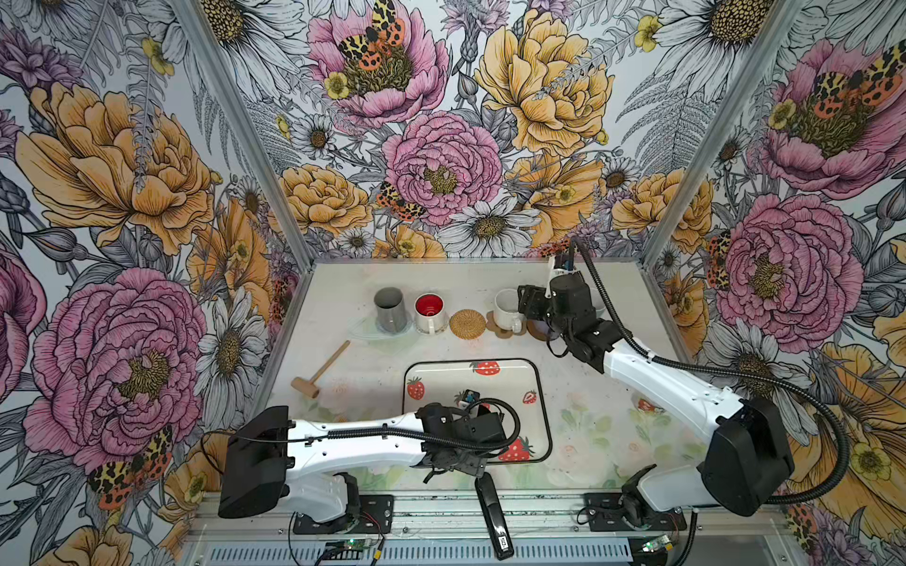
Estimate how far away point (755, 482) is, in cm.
42.5
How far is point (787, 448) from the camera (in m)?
0.448
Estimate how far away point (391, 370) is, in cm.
98.1
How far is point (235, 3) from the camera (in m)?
0.743
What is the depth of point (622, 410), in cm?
90.4
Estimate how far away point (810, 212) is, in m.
0.700
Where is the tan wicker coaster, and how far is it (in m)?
(468, 324), 1.071 m
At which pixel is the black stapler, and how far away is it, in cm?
(499, 533), 69.5 cm
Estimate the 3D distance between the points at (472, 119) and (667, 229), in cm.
72.3
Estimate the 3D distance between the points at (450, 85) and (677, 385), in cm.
79.7
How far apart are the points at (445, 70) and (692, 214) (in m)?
0.805
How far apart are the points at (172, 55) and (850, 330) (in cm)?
136.0
